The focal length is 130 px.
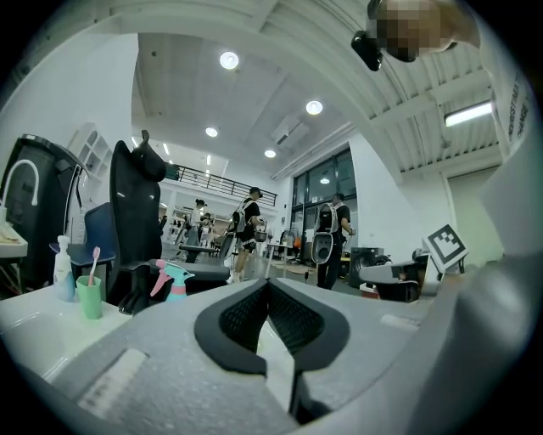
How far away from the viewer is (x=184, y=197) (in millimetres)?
4637

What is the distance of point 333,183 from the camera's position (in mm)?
4470

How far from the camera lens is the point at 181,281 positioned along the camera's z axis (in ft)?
0.72

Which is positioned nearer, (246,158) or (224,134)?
(224,134)

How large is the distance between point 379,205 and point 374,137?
2.02 m

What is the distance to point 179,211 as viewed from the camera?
4358mm

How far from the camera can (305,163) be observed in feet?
17.35

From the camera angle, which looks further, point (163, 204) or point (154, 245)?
point (163, 204)

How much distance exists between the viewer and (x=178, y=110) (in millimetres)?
3579

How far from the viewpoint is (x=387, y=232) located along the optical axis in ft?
7.91

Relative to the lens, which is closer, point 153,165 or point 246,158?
point 153,165

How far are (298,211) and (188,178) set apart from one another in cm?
509.7

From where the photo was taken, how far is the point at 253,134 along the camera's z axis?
4.96 m

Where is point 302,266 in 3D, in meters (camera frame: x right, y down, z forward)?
(1.189, 1.787, 4.262)

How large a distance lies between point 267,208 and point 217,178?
111.23 inches

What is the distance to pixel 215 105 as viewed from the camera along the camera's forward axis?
3698mm

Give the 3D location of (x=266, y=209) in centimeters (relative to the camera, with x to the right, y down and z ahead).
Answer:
(-9.6, -31.9, 645.8)

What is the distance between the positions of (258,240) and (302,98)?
4.69 m

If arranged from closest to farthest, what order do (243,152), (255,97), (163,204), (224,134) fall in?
1. (255,97)
2. (163,204)
3. (224,134)
4. (243,152)

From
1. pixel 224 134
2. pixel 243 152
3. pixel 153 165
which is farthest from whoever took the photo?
pixel 243 152

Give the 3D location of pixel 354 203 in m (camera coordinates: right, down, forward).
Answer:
(2.717, -0.389, 3.626)

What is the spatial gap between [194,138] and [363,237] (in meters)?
7.42

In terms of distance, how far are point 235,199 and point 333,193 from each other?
4.05m
